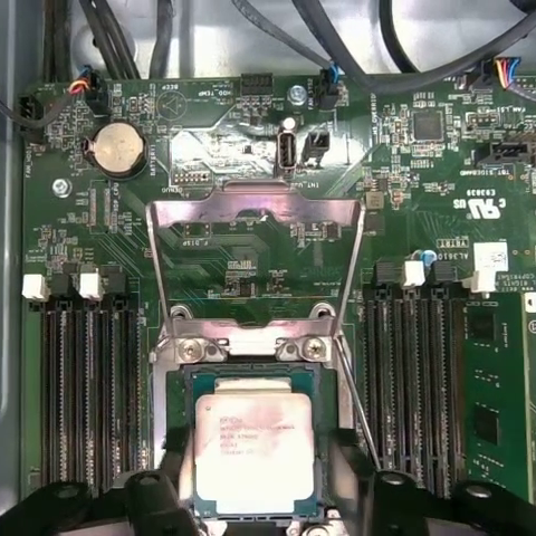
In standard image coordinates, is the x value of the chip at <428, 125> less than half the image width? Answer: no
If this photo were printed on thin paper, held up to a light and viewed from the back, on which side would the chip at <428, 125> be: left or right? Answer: left
